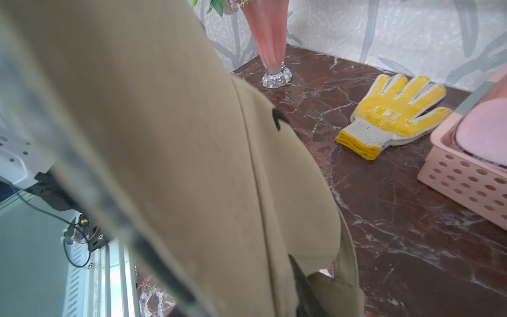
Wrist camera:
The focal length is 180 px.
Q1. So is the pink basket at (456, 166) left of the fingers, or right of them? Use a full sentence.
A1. To grasp the pink basket at (456, 166), the jaws have to slide right.

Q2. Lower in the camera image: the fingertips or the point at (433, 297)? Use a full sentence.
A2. In the camera image, the point at (433, 297) appears lower than the fingertips.

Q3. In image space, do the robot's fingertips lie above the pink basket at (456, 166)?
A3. No.

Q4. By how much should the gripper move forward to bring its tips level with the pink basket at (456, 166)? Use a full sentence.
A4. Along where the gripper points, the separation between its tips and the pink basket at (456, 166) is 13.6 centimetres.

